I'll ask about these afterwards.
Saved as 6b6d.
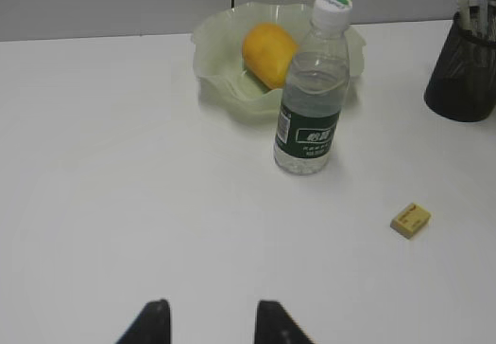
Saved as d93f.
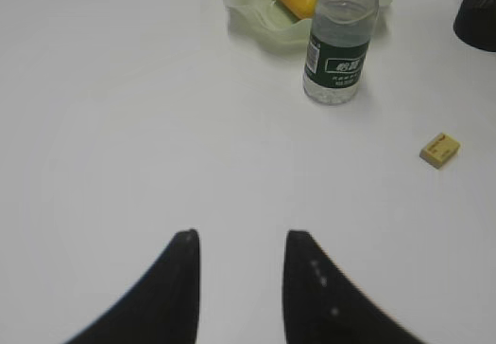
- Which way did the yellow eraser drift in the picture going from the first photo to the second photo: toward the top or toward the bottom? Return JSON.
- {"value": "toward the top"}
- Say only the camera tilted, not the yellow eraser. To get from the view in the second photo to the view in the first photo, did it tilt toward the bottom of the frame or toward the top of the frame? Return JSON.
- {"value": "toward the top of the frame"}
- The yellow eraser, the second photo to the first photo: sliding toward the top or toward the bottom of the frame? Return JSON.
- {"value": "toward the bottom"}
